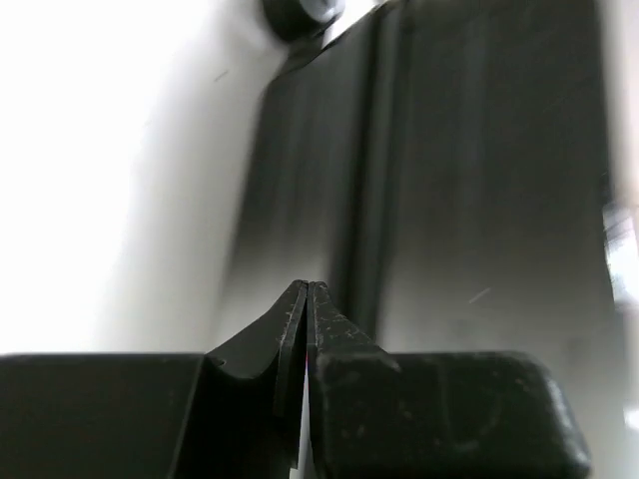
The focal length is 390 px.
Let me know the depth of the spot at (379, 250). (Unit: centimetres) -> 22.3 centimetres
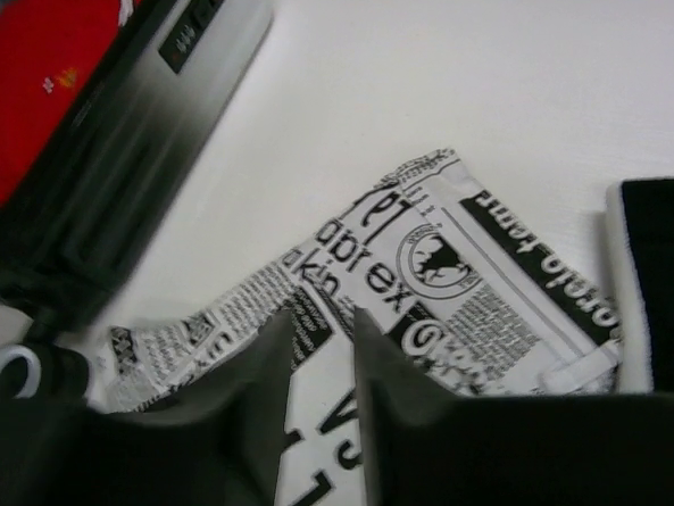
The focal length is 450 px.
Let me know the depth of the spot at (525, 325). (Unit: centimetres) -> 23.1 centimetres
